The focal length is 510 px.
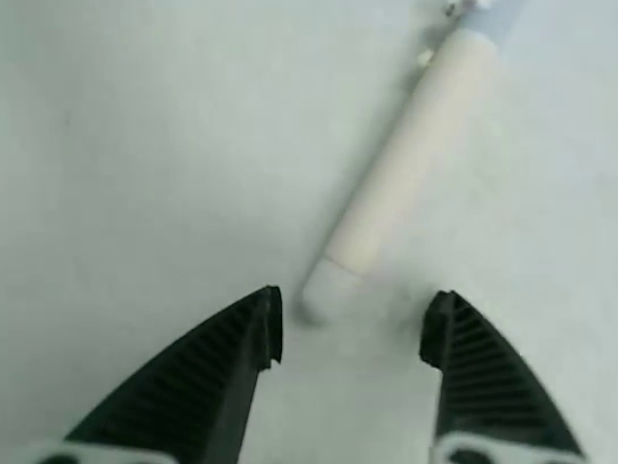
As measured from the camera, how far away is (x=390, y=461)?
0.136 metres

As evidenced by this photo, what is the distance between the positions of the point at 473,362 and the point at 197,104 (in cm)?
9.3

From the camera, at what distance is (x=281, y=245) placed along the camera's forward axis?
0.136m

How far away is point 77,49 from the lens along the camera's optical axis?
14.0cm

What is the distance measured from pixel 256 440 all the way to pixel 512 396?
0.245 ft

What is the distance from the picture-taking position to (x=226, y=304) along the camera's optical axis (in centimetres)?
13.8

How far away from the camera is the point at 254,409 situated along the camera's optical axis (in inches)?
5.48

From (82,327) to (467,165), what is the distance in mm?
111

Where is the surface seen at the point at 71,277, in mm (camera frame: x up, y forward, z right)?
(-12, 142, -65)

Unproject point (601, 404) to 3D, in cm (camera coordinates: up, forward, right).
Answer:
(-4.3, 13.0, 7.3)

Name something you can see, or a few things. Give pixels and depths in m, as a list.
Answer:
- pen [416, 159]: 0.131 m

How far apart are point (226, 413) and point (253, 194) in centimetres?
5.9

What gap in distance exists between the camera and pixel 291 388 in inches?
5.42

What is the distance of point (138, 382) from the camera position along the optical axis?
9.6cm

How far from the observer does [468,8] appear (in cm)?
12.8
